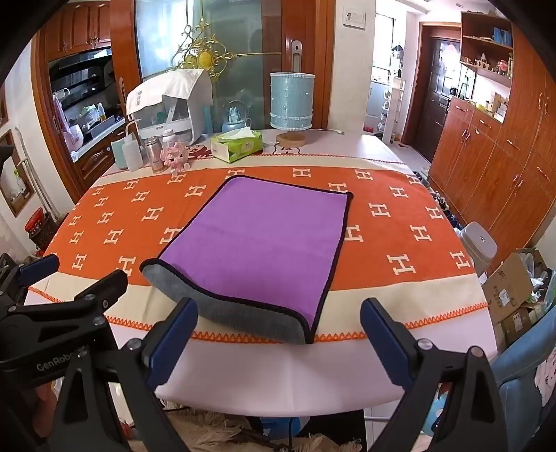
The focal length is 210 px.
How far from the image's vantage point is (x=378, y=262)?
1.121ft

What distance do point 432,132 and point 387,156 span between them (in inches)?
103.85

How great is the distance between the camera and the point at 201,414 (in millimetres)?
204

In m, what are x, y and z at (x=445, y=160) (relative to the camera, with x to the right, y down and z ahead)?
(1.660, -0.784, 1.525)

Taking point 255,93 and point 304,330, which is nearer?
point 304,330

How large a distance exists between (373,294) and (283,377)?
0.182m

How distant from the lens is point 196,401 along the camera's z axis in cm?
19.8

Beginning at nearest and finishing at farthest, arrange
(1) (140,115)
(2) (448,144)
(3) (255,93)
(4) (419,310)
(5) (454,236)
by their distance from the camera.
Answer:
1. (4) (419,310)
2. (5) (454,236)
3. (1) (140,115)
4. (3) (255,93)
5. (2) (448,144)

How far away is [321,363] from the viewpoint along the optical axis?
237 millimetres

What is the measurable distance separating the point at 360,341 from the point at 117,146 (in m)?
0.881

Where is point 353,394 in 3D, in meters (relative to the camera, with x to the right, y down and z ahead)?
(0.095, 0.198, 0.206)

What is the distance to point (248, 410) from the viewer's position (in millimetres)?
196

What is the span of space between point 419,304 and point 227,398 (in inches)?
12.51

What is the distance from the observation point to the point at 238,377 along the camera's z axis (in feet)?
0.740

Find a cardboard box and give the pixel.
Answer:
(514, 289)

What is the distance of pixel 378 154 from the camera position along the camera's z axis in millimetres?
640

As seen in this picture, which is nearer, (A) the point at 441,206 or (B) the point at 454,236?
(B) the point at 454,236

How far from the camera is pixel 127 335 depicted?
0.247m
